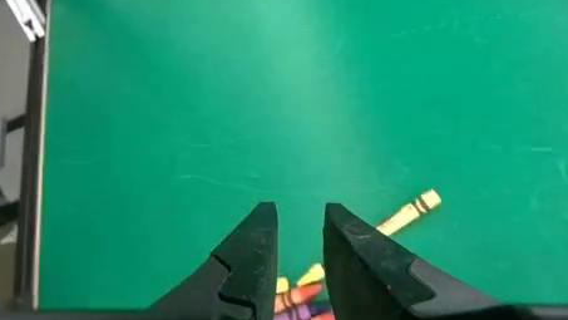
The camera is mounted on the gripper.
Between pixel [58, 300] and pixel [349, 230], which is at greater depth? Reply in plain English.
Answer:
Between pixel [58, 300] and pixel [349, 230], the greater distance from the camera belongs to pixel [58, 300].
Find the real distance, not the image one, between pixel [480, 4] and pixel [299, 119]. Report lengths in cm. Reply in plain English.
Answer:
Straight-line distance, pixel [480, 4] to pixel [299, 119]: 13.8 cm.
Please report the distance between the lens and pixel [472, 58]. Report lengths in cm. Reply in plain English.
Answer:
The camera sees pixel [472, 58] at a depth of 25.4 cm.
At what distance from the camera does pixel [187, 260] appear in cm? Reply in plain English.
Answer:
The distance between the lens and pixel [187, 260] is 26.6 cm.
Estimate the camera's range to pixel [480, 4]. Report lengths in cm. Reply in plain English.
Answer:
In camera coordinates, pixel [480, 4] has a depth of 26.6 cm.
How far from the camera would you say pixel [416, 69] is in cm? Reply in plain English.
Answer:
Along the camera's viewing axis, pixel [416, 69] is 26.4 cm out.
